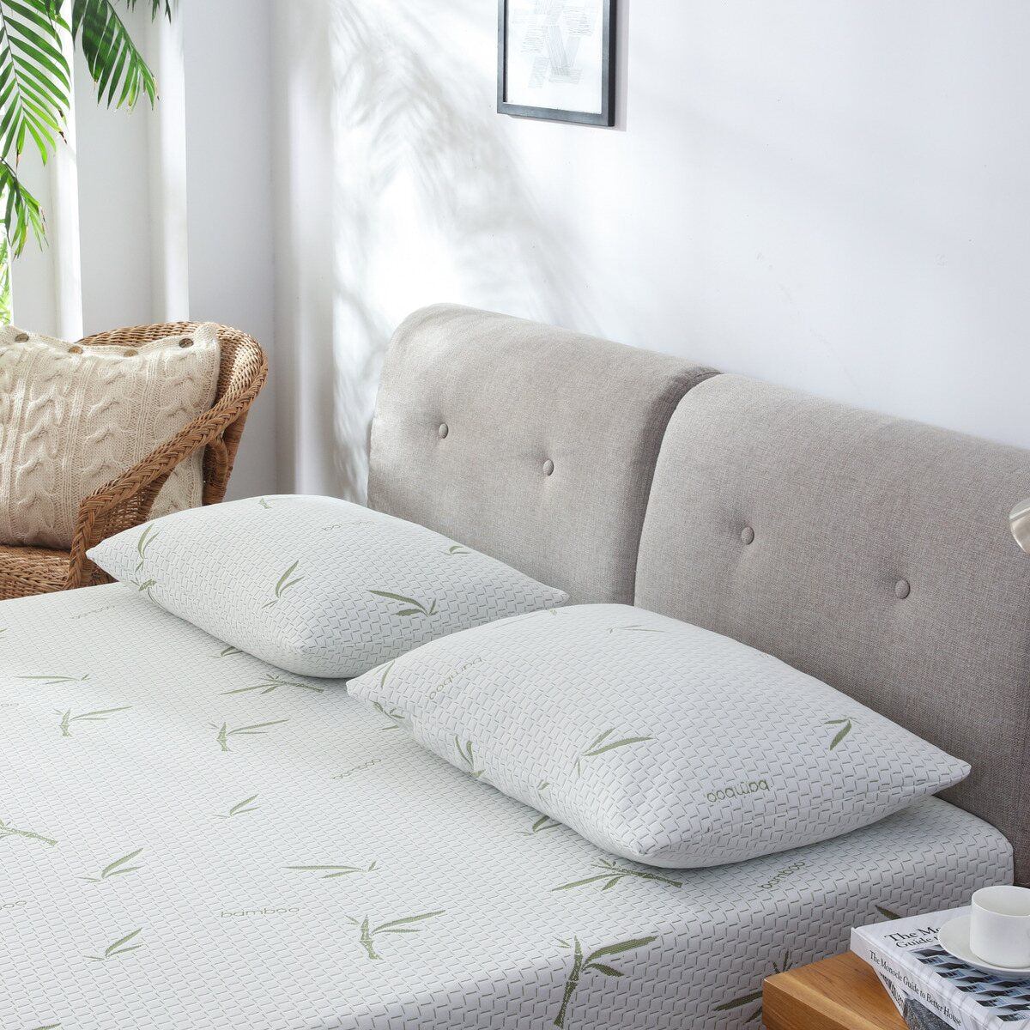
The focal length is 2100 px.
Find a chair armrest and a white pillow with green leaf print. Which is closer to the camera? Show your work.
Chair armrest: at (149, 479), depth: about 338.9 cm
White pillow with green leaf print: at (657, 733), depth: about 228.5 cm
Comparison: 228.5 < 338.9
Closer to the camera: white pillow with green leaf print
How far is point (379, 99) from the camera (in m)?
3.59
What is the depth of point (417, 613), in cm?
273.5
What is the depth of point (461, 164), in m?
3.41
